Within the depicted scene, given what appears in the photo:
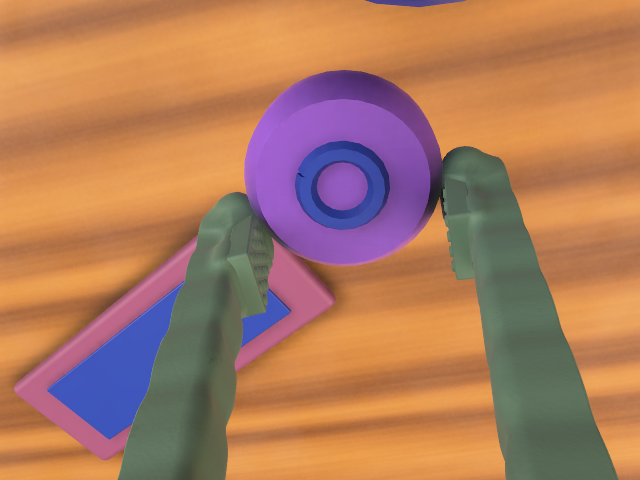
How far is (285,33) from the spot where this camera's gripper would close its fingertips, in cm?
10.0

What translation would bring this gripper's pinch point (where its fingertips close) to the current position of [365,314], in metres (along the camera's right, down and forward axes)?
(0.013, 0.047, 0.118)

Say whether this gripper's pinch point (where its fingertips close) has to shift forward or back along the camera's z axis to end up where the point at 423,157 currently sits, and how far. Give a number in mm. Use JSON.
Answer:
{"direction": "back", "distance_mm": 23}

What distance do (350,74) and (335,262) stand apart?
0.173 ft

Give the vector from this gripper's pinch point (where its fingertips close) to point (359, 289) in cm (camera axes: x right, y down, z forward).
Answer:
(1.0, 3.4, 11.1)

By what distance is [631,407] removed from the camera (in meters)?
0.307

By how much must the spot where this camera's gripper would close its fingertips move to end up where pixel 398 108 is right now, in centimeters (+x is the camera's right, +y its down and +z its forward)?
(1.0, -2.5, -2.6)

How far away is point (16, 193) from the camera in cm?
27.2

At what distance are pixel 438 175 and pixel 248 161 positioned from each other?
5.3cm

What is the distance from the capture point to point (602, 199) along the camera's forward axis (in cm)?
25.7

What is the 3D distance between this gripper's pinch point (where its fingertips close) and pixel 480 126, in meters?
0.102

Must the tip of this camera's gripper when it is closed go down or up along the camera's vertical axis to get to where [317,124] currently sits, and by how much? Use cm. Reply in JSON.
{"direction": "up", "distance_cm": 2.1}

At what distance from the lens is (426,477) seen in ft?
1.109

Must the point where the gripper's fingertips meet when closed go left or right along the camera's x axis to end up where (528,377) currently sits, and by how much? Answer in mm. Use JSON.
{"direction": "right", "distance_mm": 20}

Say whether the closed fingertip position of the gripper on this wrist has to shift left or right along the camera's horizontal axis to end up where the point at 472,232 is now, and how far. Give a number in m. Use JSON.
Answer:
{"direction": "right", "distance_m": 0.025}

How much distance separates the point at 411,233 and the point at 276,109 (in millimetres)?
51

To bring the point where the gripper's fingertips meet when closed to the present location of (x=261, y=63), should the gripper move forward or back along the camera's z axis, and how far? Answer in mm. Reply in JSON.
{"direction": "forward", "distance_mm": 66}

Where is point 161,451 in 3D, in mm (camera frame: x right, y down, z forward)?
(-24, 32, 86)

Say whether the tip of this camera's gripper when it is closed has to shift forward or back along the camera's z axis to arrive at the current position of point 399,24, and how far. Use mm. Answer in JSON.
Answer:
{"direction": "forward", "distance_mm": 56}

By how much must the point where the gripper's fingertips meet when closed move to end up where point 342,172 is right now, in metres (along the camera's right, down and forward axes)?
(-0.004, -0.009, -0.020)
